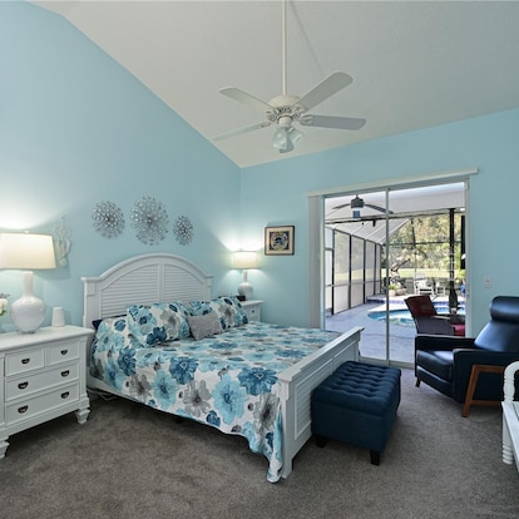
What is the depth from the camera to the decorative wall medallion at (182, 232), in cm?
459.4
